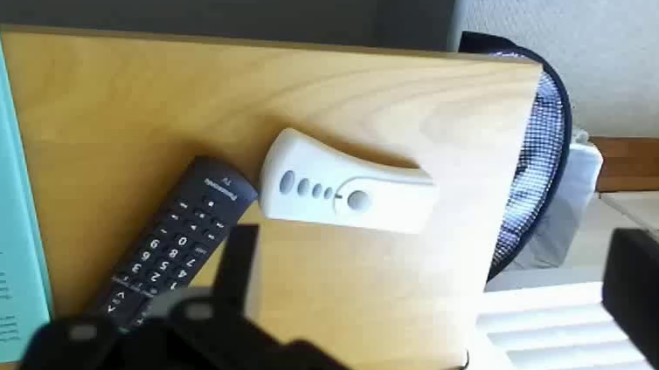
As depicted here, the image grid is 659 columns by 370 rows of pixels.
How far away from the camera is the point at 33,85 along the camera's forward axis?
0.376m

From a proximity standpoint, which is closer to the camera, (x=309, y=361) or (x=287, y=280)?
(x=309, y=361)

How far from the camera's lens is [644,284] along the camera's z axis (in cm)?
14.3

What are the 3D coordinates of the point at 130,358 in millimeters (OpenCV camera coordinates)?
(-34, 30, 109)

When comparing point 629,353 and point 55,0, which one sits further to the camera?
point 629,353

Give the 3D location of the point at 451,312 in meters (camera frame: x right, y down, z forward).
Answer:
(0.104, 0.110, 0.553)

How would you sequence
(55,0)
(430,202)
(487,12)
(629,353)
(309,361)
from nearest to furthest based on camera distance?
1. (309,361)
2. (430,202)
3. (55,0)
4. (629,353)
5. (487,12)

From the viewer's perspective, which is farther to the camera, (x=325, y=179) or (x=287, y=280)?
(x=287, y=280)

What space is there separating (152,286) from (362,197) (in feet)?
0.505

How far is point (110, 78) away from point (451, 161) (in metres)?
0.251

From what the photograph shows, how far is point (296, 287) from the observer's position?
0.494m

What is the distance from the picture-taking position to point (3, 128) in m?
0.358

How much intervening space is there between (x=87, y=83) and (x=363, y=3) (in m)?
0.350

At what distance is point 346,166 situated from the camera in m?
0.427

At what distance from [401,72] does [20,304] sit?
29.4cm

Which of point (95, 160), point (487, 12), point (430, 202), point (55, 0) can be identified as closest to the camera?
point (95, 160)

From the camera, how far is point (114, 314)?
430mm

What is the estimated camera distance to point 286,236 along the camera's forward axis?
1.547ft

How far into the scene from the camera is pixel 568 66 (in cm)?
139.6

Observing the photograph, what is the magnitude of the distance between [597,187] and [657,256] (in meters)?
1.534

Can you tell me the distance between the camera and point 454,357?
0.578 metres

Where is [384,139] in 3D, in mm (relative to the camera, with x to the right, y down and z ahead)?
(40, -33, 463)
